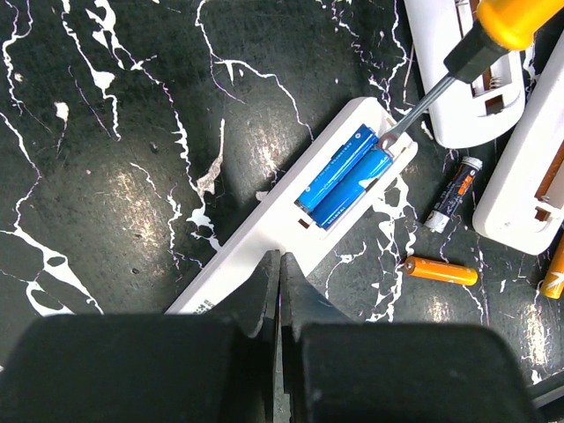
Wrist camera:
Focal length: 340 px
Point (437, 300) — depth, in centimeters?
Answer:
Estimated at 20.4 centimeters.
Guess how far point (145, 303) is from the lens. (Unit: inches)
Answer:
6.6 inches or so.
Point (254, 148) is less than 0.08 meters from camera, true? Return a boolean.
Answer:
False
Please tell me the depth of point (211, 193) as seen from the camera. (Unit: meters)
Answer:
Roughly 0.160 meters.
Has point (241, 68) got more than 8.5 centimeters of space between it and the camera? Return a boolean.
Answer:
True
